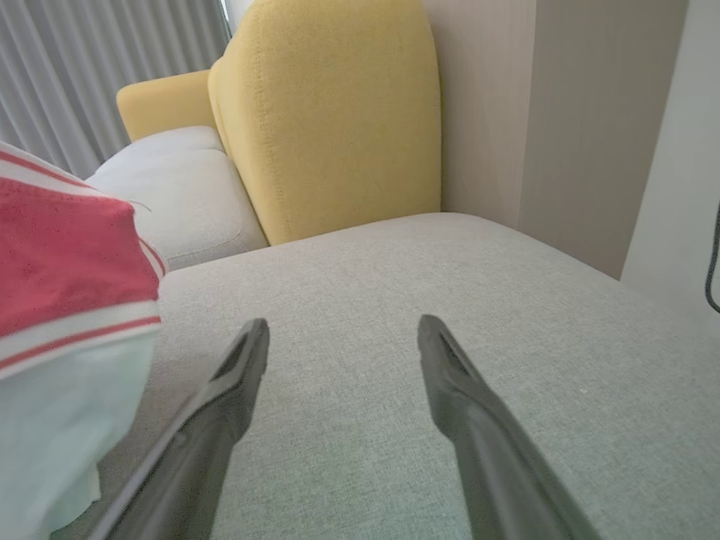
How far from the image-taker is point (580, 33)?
0.461 meters

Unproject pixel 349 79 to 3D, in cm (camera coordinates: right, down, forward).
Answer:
(-1.5, -26.7, 53.8)

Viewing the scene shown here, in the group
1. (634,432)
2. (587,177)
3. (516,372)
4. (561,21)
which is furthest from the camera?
(587,177)

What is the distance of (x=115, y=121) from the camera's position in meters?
3.164

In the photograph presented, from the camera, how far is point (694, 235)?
54.2 centimetres

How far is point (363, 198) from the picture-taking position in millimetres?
616

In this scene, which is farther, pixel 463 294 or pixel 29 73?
pixel 29 73

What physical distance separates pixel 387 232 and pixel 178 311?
0.270 meters

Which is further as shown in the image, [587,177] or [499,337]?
[587,177]

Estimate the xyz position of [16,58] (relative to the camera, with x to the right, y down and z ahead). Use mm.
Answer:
(-2689, -1677, 2751)

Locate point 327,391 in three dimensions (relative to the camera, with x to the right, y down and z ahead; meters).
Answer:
(-0.021, 0.080, 0.237)

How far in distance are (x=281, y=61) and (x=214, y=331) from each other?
0.394m

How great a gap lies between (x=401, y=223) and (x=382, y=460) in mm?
368

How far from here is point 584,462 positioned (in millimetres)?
182

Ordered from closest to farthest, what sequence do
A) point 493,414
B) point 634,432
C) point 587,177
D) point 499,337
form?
point 493,414, point 634,432, point 499,337, point 587,177

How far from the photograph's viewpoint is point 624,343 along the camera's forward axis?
254mm

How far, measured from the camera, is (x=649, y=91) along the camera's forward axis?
0.523 meters

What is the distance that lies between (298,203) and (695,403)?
515 millimetres

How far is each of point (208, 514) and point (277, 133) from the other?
1.798ft

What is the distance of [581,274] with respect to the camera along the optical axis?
342mm

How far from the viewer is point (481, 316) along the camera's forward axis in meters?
0.295

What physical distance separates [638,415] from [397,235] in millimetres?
312

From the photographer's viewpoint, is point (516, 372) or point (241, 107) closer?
point (516, 372)
